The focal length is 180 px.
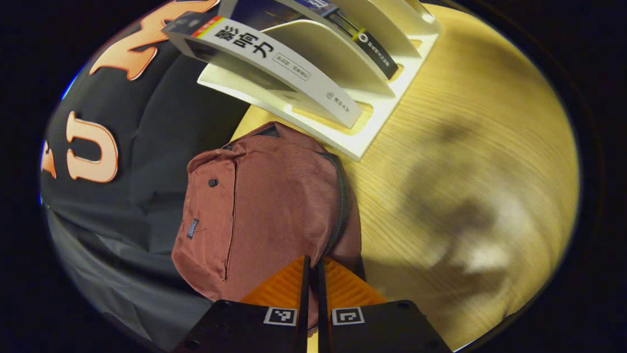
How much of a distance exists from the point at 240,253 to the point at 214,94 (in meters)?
0.505

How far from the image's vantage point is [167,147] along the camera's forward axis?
41.5 cm

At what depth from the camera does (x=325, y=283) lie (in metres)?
0.092

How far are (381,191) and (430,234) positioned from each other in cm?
6.8

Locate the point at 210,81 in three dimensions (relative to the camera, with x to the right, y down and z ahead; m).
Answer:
(-0.171, -0.186, 0.226)

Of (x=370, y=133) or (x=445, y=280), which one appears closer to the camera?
(x=445, y=280)

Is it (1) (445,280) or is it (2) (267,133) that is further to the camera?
(2) (267,133)

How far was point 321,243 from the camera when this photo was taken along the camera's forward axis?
133 mm

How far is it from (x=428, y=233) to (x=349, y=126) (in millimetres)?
164

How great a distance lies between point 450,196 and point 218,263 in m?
0.308

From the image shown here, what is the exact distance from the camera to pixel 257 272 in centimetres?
17.0

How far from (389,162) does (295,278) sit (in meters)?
0.149

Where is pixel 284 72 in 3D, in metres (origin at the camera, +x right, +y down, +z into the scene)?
(-0.025, -0.107, 0.137)

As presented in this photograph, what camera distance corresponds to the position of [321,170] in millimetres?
171

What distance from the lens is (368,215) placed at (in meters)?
0.172

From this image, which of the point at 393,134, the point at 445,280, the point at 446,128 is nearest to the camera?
the point at 445,280

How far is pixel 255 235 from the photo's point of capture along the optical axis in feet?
0.624

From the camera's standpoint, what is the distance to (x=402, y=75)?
178 millimetres

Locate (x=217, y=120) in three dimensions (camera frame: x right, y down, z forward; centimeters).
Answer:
(-30.5, -20.8, 49.6)

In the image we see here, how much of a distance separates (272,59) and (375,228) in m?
0.202

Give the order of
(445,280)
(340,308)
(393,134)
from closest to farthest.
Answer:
(340,308) → (445,280) → (393,134)

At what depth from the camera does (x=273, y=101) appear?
12.29 inches

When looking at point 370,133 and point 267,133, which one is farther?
point 267,133
